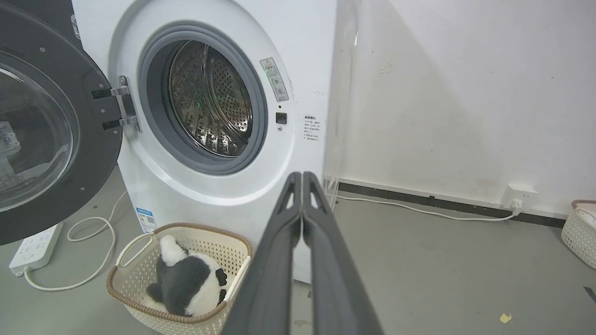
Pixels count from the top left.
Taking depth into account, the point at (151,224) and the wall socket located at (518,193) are 51 inches apart.
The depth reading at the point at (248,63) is 17 inches.
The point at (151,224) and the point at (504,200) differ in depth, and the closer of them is the point at (151,224).
